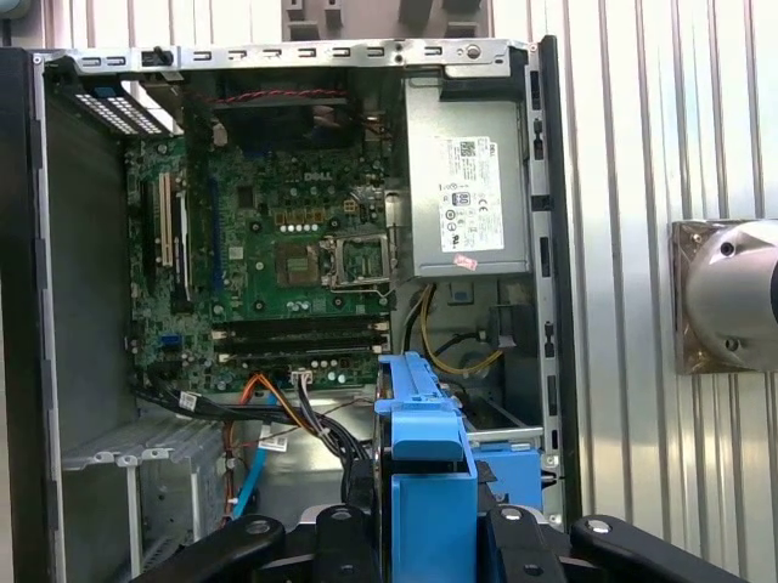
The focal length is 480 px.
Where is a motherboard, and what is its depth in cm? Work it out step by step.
Position in the image: (260, 252)
Opposite edges: (130, 265), (392, 261)
Span in the image = √((392 - 130)² + (265 - 261)²) = 262 px
Physical span ≈ 24.6 cm
Distance from the camera = focal length × physical span / span in the image = 480 × 24.6 / 262 = 45.1 cm
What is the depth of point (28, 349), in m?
0.294
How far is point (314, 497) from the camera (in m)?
0.475
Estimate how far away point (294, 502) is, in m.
0.474
